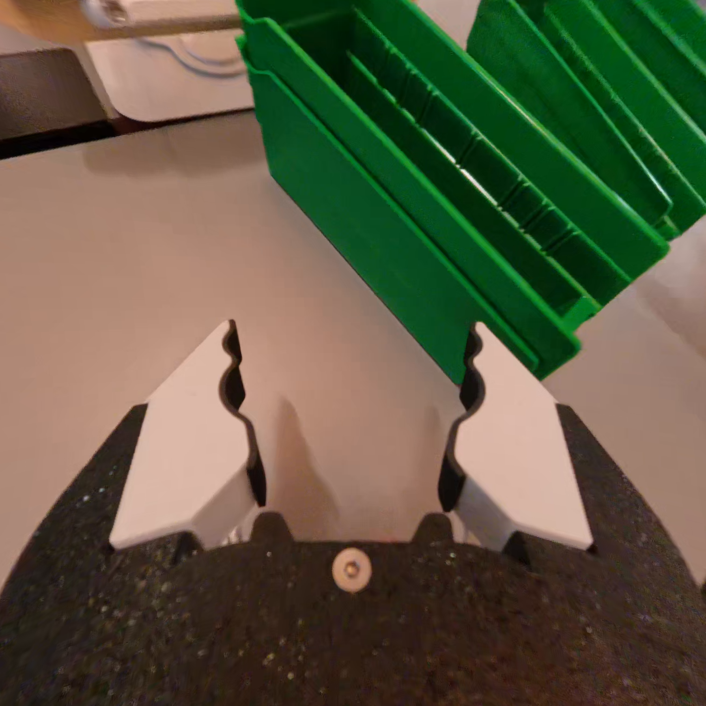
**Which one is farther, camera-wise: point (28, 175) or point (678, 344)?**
Point (678, 344), by depth.

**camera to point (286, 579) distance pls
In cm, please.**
I'd estimate 4.9 cm.

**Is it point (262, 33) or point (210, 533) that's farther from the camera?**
That would be point (262, 33).

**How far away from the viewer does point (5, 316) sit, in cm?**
Its depth is about 22.3 cm.

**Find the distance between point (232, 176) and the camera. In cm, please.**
That's 29.5 cm.

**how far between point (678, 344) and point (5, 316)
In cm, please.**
Approximately 60.0 cm.

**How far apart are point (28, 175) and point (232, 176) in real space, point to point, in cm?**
15.6 cm or so.

